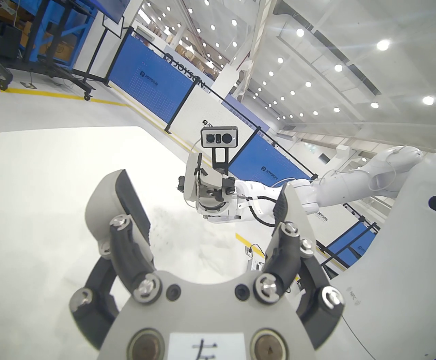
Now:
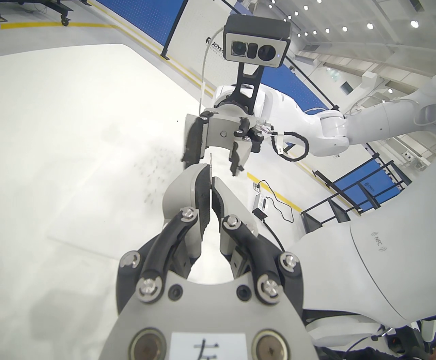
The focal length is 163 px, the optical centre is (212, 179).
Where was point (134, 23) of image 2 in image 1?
[145, 105]
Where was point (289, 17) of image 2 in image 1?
[270, 105]
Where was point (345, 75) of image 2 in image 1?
[321, 148]
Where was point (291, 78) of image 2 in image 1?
[273, 152]
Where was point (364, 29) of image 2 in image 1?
[332, 112]
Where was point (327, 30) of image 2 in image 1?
[301, 114]
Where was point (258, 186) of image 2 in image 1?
[250, 250]
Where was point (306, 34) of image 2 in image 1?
[284, 117]
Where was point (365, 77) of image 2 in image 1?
[339, 150]
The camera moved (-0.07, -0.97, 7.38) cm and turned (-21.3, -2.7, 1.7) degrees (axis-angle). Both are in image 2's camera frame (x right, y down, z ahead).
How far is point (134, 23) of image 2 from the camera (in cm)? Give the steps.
In image 1: (145, 105)
Lens distortion: too large to triangulate
Estimated depth ≈ 229.0 cm
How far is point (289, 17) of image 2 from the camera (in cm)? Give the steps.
In image 1: (270, 105)
Lens distortion: too large to triangulate
Estimated depth ≈ 506.0 cm
